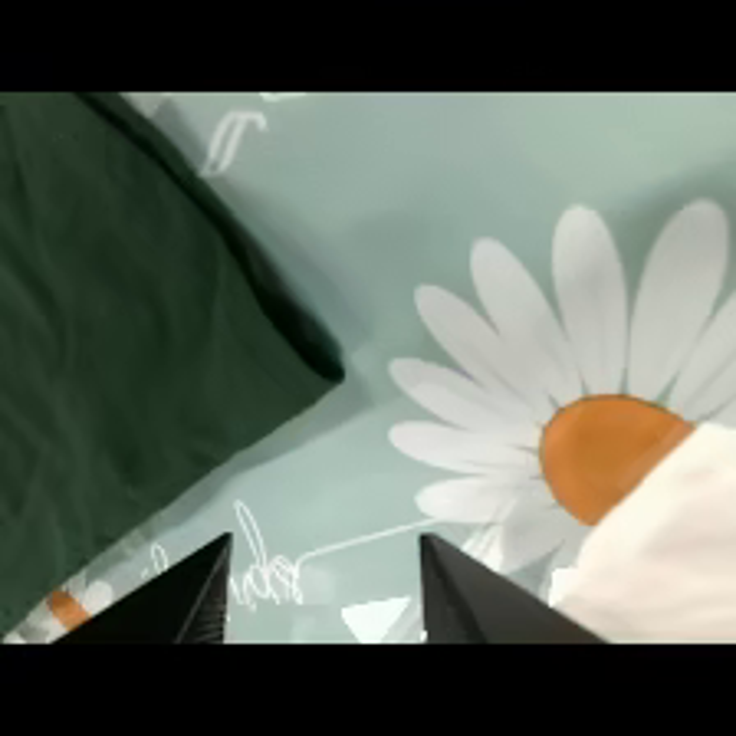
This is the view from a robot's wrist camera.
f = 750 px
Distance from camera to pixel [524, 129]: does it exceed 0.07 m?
Yes.

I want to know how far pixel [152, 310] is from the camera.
Its depth is about 25.7 cm.

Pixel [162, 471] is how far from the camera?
Close to 29.6 cm.

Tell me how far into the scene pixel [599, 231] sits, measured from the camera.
Its depth is about 16.4 cm.

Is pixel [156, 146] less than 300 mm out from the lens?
Yes.

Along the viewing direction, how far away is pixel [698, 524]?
I'd estimate 17.9 cm.

